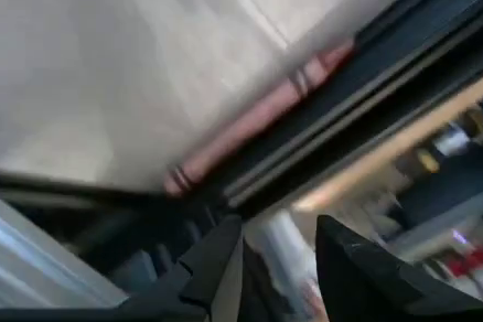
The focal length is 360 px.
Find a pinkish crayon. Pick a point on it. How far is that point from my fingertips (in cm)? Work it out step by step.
Where the fingertips would meet: at (288, 237), depth ≈ 10.9 cm
Pinkish crayon: at (260, 110), depth ≈ 13.6 cm
Forward = object depth − fingertip depth = 13.6 − 10.9 = 2.7 cm
Right of the fingertips ≈ -0.8 cm
Down from the fingertips ≈ -4.4 cm
Distance = √(forward² + right² + down²) = √(2.7² + (-0.8)² + (-4.4)²) = 5.2 cm
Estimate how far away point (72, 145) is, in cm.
11.2
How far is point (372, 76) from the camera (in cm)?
12.8
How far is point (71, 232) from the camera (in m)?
0.13
